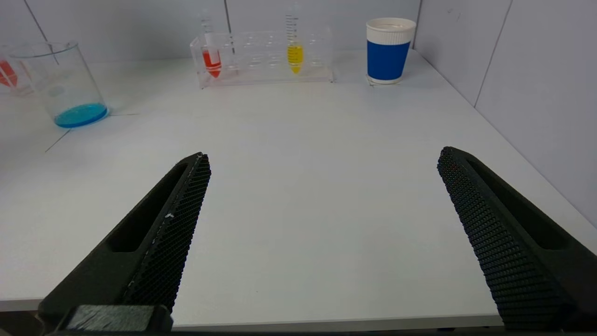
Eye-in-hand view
The spot at 118,90 is how far from the spot at 147,85?
Options: 0.049m | 0.106m
0.049m
The spot at 583,310 is how far from the spot at 63,101?
Options: 0.542m | 1.153m | 2.452m
0.542m
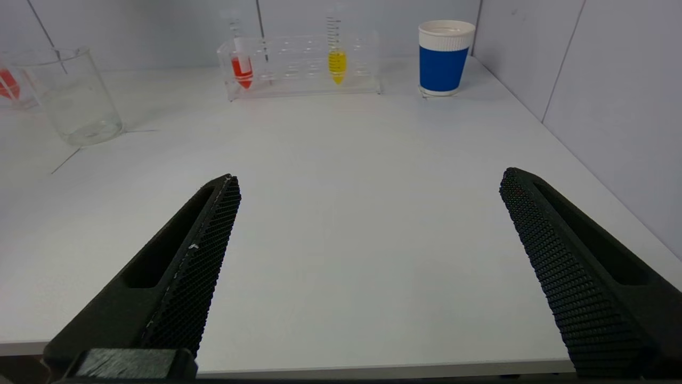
The spot at 171,210 is how far from the spot at 172,90?
Options: 0.338m | 0.537m
0.338m
The spot at 561,52 is how far from the spot at 286,118?
Options: 0.347m | 0.139m | 0.219m
0.347m
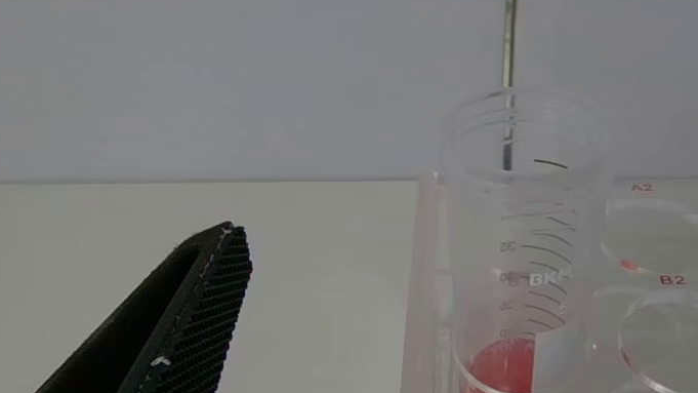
The spot at 538,20 is how far from the spot at 384,62?
Options: 0.063m | 0.119m | 0.226m
0.063m
The spot at 340,180 is how far from the spot at 410,140?
Options: 0.065m | 0.039m
0.039m
